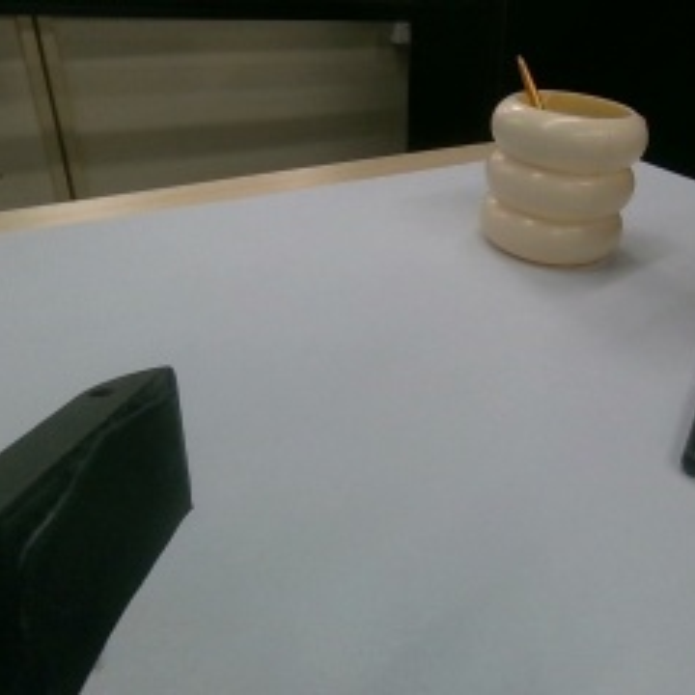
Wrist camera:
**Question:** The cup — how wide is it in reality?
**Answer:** 98 millimetres

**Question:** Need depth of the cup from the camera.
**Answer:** 381 millimetres

